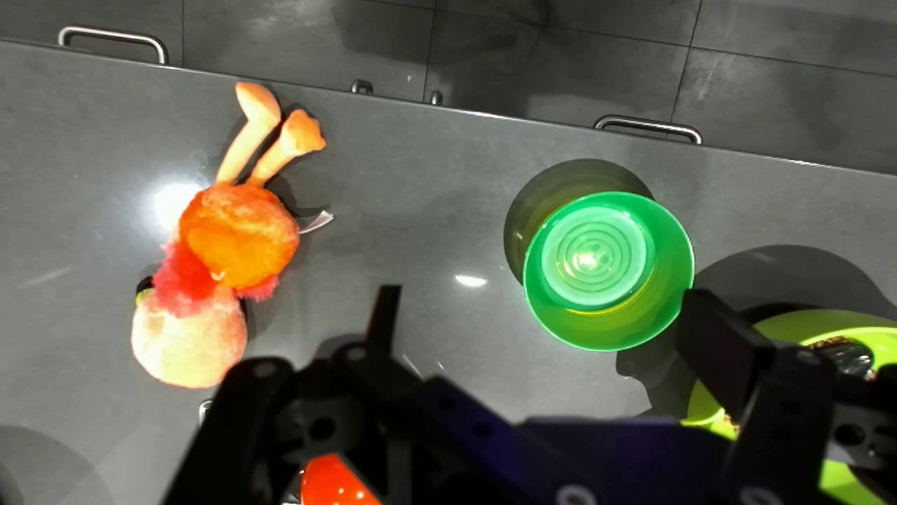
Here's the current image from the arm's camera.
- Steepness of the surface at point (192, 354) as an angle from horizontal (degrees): 21°
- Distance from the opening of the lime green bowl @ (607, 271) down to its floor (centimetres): 4 centimetres
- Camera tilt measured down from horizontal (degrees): 74°
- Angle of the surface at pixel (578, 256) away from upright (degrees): 87°
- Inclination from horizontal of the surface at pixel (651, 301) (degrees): 71°
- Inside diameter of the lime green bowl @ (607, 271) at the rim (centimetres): 11 centimetres
